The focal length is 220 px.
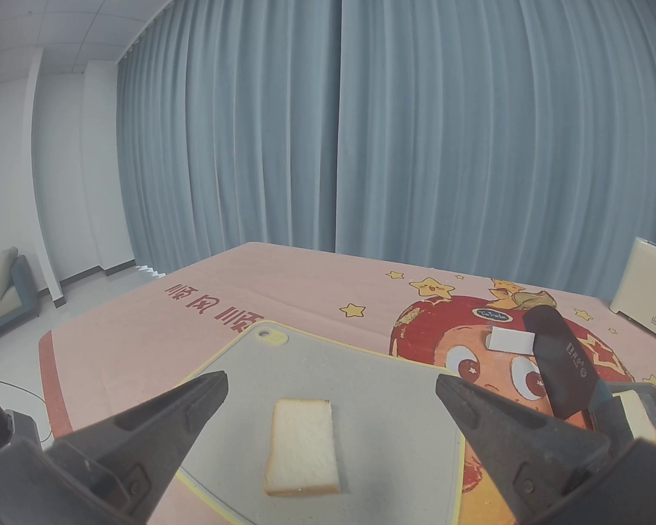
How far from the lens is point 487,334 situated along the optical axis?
9.79 inches

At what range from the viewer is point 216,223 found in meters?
1.501

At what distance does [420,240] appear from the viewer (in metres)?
0.929

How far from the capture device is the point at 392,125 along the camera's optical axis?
0.809 m

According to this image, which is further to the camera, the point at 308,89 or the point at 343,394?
the point at 308,89

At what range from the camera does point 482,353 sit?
8.61 inches

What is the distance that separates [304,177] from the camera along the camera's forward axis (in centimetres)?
105.8

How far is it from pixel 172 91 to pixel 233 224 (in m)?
1.271

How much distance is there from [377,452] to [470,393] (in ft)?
0.362

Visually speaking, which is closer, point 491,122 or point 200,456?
point 200,456

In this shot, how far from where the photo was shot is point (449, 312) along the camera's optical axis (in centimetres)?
30.5

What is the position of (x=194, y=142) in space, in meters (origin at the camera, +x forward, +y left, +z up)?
(1.337, 0.946, 0.855)

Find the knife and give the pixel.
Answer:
(563, 362)

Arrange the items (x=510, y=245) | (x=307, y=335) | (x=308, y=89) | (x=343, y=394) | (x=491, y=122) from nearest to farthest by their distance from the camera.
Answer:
(x=343, y=394) → (x=307, y=335) → (x=491, y=122) → (x=510, y=245) → (x=308, y=89)

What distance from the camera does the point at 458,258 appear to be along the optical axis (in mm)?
867

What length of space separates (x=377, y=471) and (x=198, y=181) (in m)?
1.795

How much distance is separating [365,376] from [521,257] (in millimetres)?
932

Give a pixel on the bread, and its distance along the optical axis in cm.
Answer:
(303, 446), 13.1 cm

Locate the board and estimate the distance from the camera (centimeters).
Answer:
[395,470], 11.5 centimeters

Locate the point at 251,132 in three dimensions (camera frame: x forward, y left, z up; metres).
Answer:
(1.155, 0.445, 0.753)
